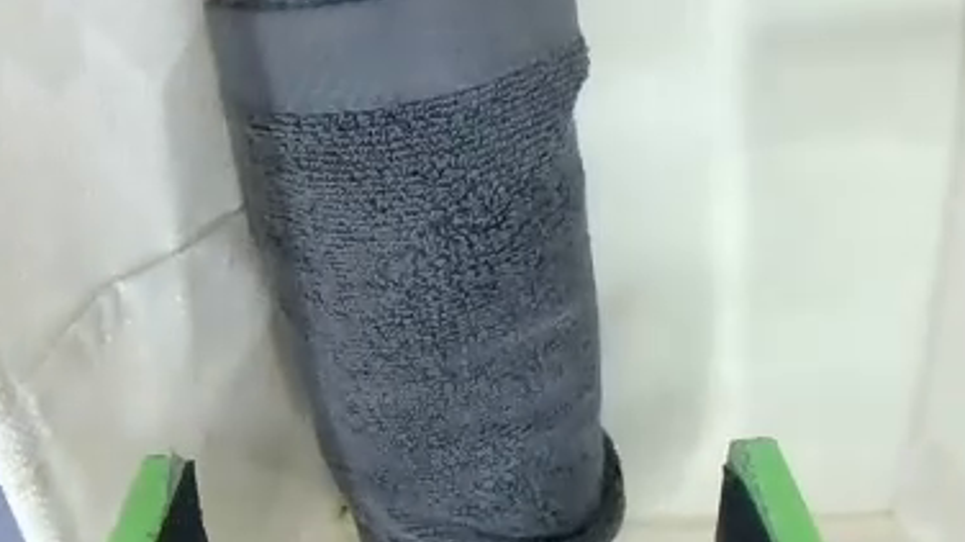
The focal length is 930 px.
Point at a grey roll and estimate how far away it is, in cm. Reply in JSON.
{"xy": [424, 327], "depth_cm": 20.0}
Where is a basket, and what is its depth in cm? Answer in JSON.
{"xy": [11, 93], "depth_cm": 16.2}
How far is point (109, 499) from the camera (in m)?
0.191
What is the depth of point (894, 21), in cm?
22.3
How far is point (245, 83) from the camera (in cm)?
19.3
